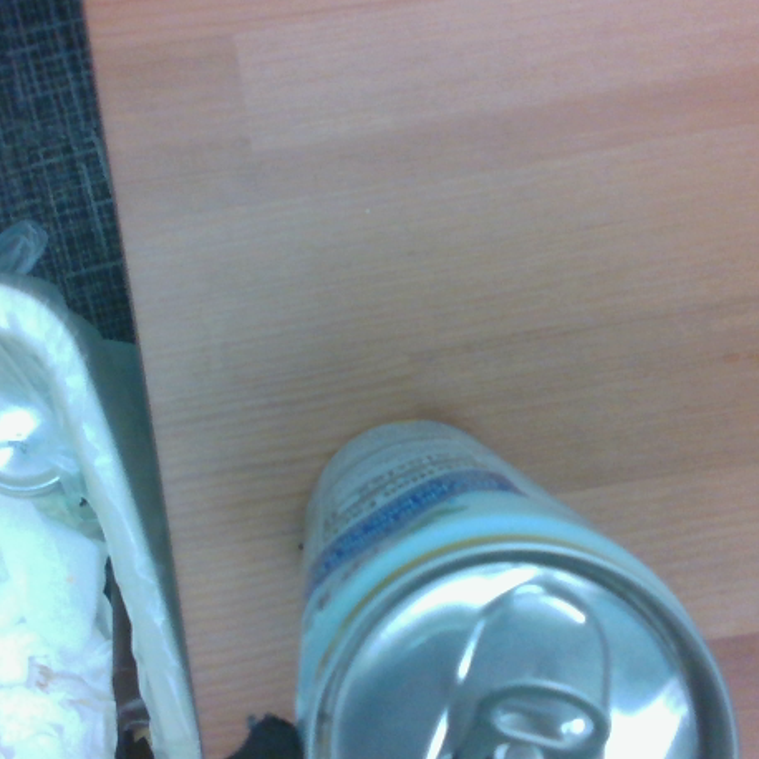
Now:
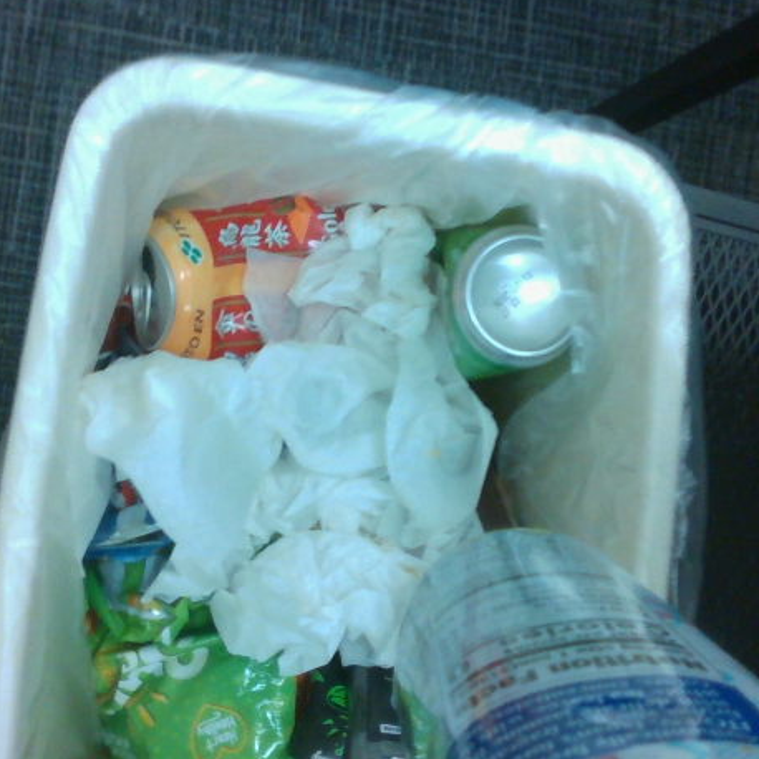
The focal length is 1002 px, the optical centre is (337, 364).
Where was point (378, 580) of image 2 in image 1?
[45, 724]
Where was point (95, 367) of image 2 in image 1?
out of view
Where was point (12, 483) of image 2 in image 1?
out of view
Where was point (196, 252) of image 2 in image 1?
out of view
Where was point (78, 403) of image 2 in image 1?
out of view
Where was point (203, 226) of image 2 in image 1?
out of view
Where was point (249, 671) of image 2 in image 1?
out of view
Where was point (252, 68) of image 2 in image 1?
out of view
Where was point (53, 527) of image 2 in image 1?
out of view
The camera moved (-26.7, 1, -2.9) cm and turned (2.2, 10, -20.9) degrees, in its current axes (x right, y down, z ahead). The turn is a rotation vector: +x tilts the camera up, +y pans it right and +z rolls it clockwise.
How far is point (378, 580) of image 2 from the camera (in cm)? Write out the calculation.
In image 1: (45, 724)
Lens distortion: small
Without the rotation = (45, 724) rotated by (-2.2, -10, 20.9) degrees = (-290, 624)
Parallax in x = -290 − 378 = -668 px
Pixels from centre = -290 − 337 = -627 px
Depth = (focal length × move right − pixels from centre × move ahead) ÷ parallax = (1002 × (-26.7) − (-627) × (-2.9)) ÷ (-668) = (-26753.4 − 1818.3) ÷ (-668) = -28571.7 ÷ (-668) = 42.8 cm
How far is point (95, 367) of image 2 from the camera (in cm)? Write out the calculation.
In image 1: out of view, so can't triangulate
Estimated depth ≈ 41.1 cm
